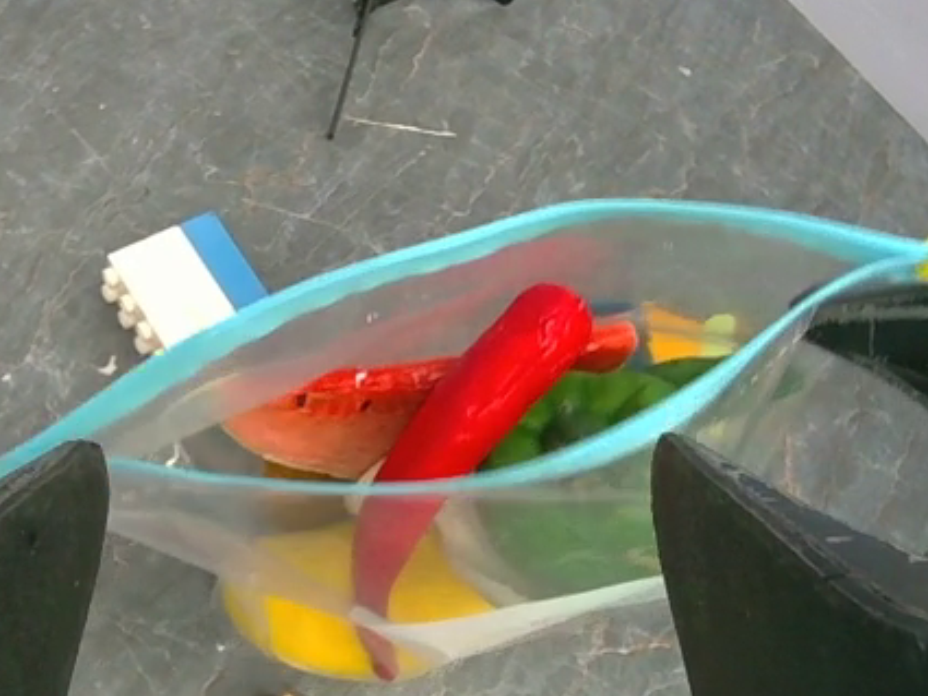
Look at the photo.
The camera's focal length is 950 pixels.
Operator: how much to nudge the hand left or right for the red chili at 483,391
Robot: It's 0.028 metres to the right.
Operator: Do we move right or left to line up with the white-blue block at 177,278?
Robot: Confirmed: left.
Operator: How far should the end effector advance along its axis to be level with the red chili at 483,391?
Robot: 0.073 metres.
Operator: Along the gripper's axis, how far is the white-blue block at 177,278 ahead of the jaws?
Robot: Roughly 0.230 metres ahead of the tips.
